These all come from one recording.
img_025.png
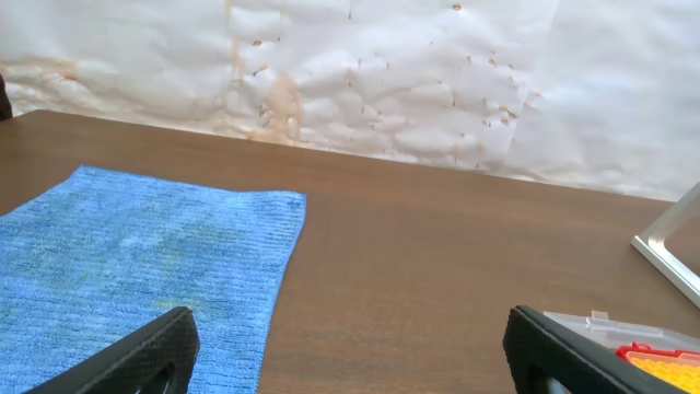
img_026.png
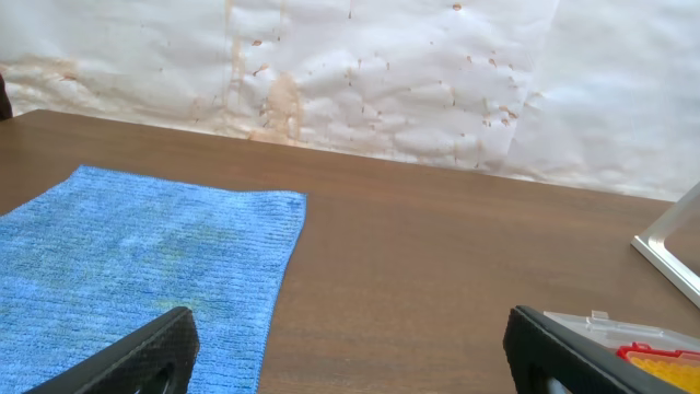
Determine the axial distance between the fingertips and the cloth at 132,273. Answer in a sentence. Along where the gripper points, the separation between its tips and the cloth at 132,273 is 16.6cm.
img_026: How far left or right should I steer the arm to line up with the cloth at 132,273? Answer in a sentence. Lining my fingers up with the cloth at 132,273 takes a sideways move of 19.6cm left.
